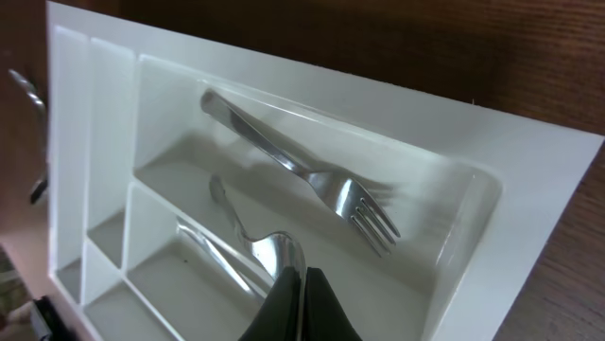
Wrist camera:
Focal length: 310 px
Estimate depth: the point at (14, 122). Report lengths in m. 0.572 m
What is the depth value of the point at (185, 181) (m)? 0.247 m
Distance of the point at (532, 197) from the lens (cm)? 10.1 cm
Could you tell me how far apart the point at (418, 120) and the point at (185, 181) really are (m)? 0.190 m
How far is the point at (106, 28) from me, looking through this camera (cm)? 24.6 cm
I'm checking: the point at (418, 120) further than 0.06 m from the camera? Yes
